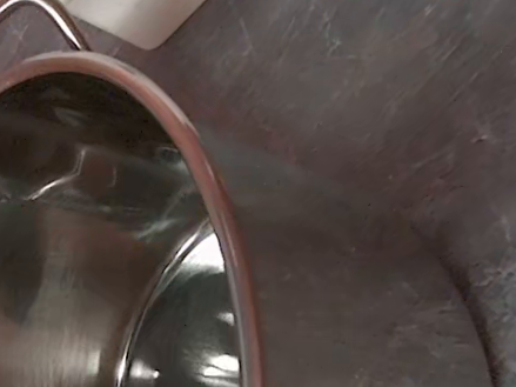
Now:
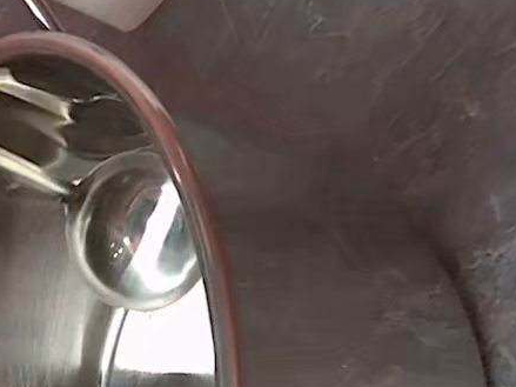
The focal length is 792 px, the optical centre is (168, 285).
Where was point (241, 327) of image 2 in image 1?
[263, 337]
